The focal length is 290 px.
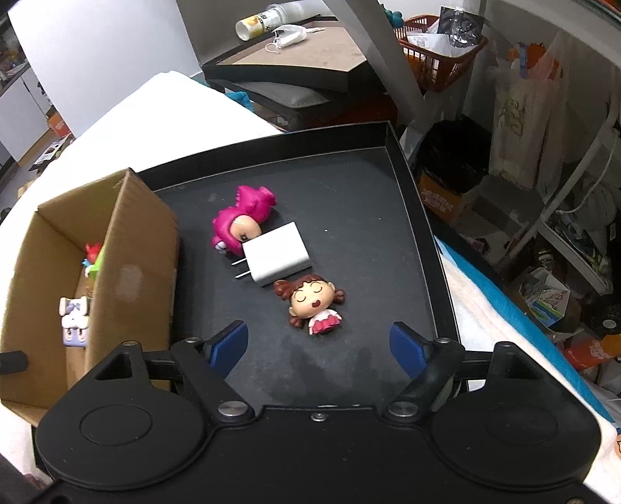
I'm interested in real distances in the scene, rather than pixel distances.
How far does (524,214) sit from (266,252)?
0.742 m

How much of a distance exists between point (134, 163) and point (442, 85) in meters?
0.482

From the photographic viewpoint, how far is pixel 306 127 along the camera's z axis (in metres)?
0.423

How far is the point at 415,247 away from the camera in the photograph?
0.755ft

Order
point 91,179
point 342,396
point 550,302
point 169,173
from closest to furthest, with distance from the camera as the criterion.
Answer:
point 342,396 < point 169,173 < point 91,179 < point 550,302

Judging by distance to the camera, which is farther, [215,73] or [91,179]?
[215,73]

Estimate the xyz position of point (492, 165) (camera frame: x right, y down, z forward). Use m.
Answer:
(0.322, -0.170, 0.449)

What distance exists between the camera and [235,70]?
430 mm

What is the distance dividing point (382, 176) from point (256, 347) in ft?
0.624

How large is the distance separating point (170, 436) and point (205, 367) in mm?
31

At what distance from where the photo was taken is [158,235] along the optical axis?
20.5cm

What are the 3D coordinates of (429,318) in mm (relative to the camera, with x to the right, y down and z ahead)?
(83, 47, 204)

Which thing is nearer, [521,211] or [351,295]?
[351,295]

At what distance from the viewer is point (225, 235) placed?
0.720 feet

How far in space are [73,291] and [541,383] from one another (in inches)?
14.68

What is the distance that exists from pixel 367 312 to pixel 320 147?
0.168 m

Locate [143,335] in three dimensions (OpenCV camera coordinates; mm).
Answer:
(-119, 53, 165)

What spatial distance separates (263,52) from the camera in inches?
20.66

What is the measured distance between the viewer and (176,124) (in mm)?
369

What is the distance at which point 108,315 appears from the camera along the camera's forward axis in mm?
138

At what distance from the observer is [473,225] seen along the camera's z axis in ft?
2.476

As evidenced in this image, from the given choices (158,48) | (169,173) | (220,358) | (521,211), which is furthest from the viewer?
(158,48)
